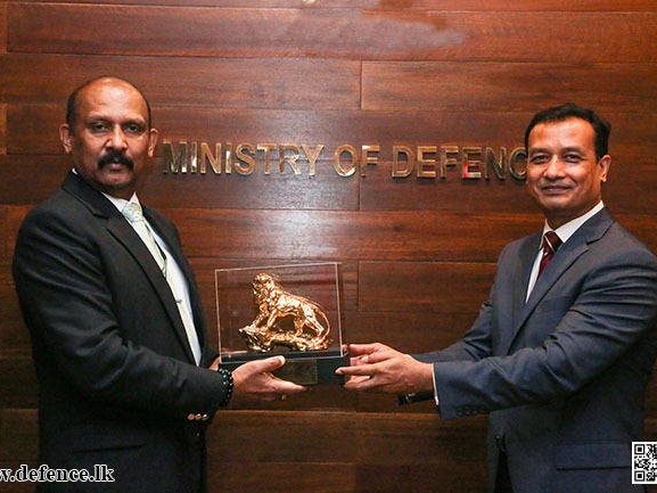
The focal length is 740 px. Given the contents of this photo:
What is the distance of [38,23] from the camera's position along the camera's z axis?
9.09 ft

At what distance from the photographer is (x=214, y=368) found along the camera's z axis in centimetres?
229

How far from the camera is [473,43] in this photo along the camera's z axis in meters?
2.79

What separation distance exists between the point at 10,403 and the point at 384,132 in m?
1.76

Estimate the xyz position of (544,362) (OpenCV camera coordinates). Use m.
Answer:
(0.57, 0.31, 1.97)

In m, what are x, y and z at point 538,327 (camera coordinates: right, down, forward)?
(0.58, 0.23, 2.08)

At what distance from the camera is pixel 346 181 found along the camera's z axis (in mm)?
2800

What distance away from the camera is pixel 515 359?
6.60 feet

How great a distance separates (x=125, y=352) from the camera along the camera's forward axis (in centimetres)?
184

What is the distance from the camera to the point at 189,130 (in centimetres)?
279

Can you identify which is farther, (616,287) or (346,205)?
(346,205)

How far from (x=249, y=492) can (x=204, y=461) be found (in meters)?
0.69

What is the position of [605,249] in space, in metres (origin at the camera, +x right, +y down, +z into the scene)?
(0.76, 0.01, 2.06)

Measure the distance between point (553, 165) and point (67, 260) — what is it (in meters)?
1.36

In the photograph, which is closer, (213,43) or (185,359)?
(185,359)

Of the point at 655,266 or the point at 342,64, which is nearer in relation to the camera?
the point at 655,266

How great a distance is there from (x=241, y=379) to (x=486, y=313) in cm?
90

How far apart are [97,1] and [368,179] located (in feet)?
3.98

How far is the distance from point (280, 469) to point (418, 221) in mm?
1081

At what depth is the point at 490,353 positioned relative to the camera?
2480 mm

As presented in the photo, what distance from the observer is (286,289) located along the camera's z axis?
85.0 inches
